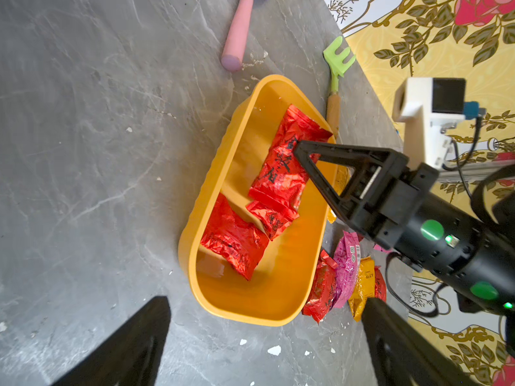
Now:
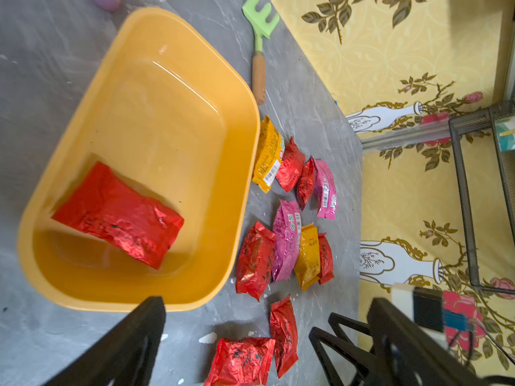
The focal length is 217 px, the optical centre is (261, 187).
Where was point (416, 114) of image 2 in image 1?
[490, 150]
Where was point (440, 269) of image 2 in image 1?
[507, 325]
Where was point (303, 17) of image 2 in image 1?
[375, 53]
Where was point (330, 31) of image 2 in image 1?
[402, 66]
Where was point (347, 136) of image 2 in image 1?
hidden
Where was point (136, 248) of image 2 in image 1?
[241, 264]
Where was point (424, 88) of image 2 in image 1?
[503, 125]
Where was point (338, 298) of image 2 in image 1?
hidden
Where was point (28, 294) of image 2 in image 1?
[167, 291]
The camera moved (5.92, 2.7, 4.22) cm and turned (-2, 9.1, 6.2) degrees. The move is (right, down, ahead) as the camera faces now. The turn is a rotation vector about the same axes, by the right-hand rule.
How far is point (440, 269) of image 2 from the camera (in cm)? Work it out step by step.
Match in image 1: (507, 325)
Lens distortion: small, but non-square pixels can throw off triangulation
Depth by eye ≈ 62.6 cm
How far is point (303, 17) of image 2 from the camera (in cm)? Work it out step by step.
Match in image 1: (375, 53)
Lens distortion: small, but non-square pixels can throw off triangulation
Depth by eye ≈ 50.3 cm
